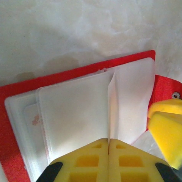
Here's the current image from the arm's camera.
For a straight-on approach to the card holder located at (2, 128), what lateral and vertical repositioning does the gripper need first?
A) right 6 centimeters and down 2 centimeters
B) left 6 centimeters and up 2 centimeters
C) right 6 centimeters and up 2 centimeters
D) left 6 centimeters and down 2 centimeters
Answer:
B
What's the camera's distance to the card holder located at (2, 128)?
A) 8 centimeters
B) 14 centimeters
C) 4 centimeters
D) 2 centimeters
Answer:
A
